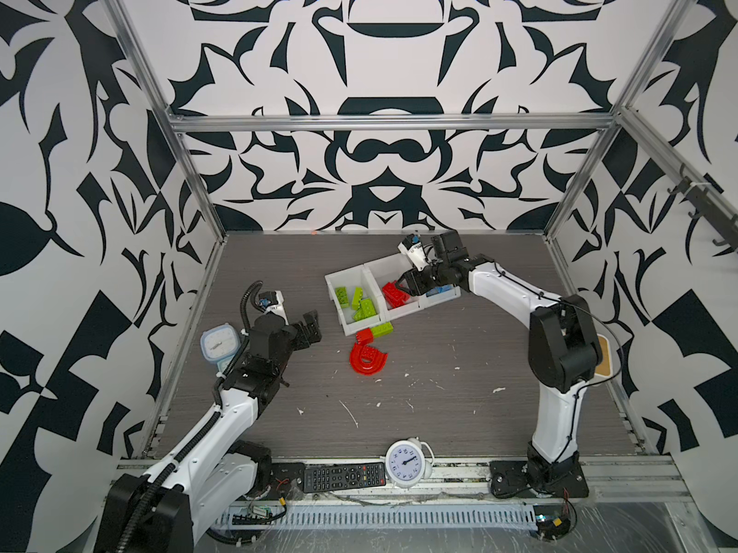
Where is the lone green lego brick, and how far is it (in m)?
(341, 291), 1.044 m
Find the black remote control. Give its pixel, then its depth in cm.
(316, 478), 74.2 cm
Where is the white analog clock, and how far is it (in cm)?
(408, 461), 75.7 cm
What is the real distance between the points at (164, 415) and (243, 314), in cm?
47.7
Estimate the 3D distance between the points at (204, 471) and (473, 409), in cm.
61.8
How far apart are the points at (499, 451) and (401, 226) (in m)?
0.765
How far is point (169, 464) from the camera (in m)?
0.442
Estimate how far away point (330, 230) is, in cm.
128.9
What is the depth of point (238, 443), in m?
0.682
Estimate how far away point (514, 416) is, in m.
0.850
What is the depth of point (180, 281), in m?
1.031
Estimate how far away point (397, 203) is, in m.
1.189
